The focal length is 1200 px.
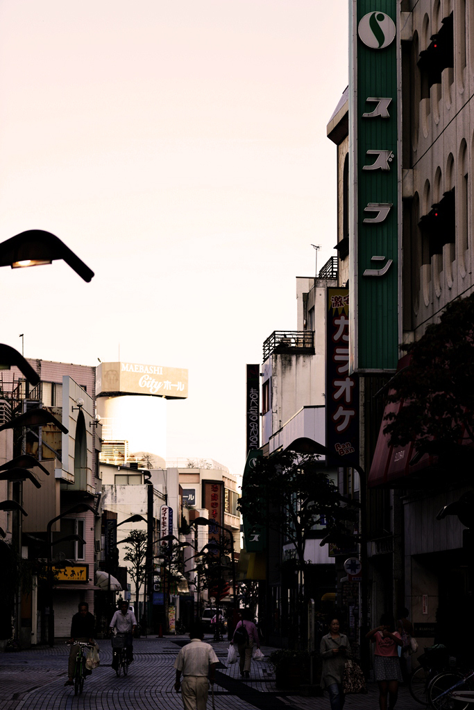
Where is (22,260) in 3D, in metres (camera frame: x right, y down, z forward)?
(-1.92, -0.85, 10.74)

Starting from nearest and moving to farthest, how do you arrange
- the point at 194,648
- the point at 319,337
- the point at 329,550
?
the point at 194,648 < the point at 329,550 < the point at 319,337

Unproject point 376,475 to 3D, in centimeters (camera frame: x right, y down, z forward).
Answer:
(349, 301, 3009)

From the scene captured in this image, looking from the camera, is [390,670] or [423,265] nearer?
[390,670]

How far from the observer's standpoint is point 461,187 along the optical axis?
90.3 feet

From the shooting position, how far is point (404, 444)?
59.1 feet

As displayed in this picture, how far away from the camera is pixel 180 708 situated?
2236 cm

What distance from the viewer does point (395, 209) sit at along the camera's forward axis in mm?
29922

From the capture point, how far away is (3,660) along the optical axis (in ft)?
132

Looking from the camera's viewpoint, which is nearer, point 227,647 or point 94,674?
point 94,674

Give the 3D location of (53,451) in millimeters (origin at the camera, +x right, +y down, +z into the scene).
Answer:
(-11027, 5763, 72062)

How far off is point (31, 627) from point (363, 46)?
38010 mm

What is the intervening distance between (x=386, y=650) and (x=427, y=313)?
40.9ft

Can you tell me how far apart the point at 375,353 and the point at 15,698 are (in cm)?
1233

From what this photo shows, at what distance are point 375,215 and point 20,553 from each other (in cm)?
2318

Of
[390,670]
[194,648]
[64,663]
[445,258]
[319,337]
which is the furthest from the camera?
[319,337]

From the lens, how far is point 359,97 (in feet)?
98.9

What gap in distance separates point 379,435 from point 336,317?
24.6 ft

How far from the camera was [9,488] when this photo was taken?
53.1 m

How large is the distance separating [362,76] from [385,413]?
1349cm

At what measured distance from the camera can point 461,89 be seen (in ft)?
90.5

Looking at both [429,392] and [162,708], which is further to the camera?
[162,708]

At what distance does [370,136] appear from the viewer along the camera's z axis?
30.0 meters
